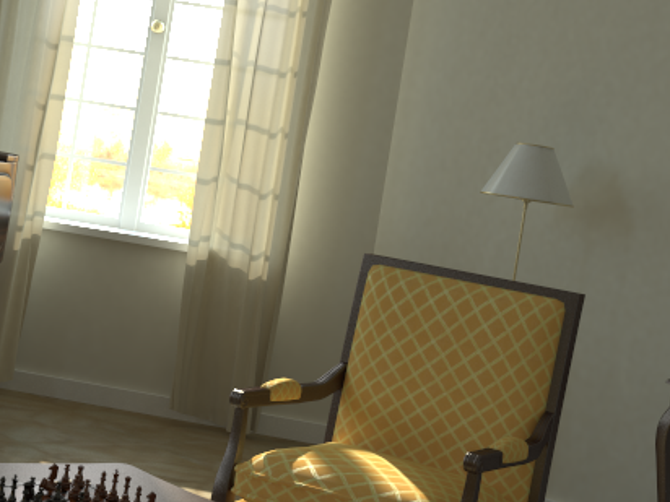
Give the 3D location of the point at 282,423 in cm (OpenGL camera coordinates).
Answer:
(-26, -83, -709)

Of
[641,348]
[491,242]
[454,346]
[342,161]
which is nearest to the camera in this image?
[454,346]

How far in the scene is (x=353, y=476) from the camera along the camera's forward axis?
3648mm

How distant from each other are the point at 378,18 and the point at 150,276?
169 centimetres

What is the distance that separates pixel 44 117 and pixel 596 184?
257 cm

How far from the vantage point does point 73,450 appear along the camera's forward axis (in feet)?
19.7

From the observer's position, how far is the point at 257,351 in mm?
6872

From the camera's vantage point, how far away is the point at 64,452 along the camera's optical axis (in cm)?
593

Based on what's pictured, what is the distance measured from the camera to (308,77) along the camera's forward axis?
22.6 feet

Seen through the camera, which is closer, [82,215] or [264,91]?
[264,91]

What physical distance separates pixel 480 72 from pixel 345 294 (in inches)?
49.9

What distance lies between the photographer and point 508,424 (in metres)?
3.95

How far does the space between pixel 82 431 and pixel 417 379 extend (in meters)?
2.72

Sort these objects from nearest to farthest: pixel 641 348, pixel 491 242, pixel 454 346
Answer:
pixel 454 346 < pixel 641 348 < pixel 491 242

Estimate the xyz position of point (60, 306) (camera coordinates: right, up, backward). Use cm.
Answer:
(-136, -28, -709)

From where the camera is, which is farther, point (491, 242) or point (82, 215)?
point (82, 215)

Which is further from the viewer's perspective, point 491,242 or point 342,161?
point 342,161

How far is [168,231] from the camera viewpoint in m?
7.36

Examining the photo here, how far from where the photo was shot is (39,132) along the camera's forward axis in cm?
677

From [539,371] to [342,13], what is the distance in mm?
3433

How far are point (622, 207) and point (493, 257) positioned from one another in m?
0.69

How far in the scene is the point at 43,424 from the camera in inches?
252

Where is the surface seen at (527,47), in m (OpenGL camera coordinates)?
(0.85, 0.91, -6.49)
